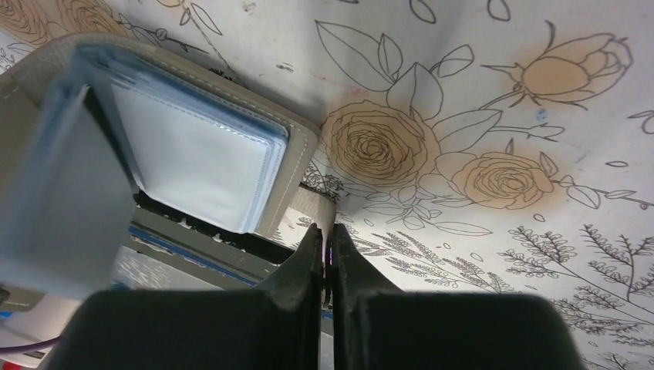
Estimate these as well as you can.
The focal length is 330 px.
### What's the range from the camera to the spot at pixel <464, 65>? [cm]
Around 8 centimetres.

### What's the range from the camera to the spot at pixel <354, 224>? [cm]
Around 16 centimetres.

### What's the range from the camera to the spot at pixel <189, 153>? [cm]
Around 13 centimetres.

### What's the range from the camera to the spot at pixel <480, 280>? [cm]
Around 15 centimetres.

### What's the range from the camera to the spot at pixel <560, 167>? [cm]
Around 9 centimetres.

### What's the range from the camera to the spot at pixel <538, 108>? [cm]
Around 8 centimetres.

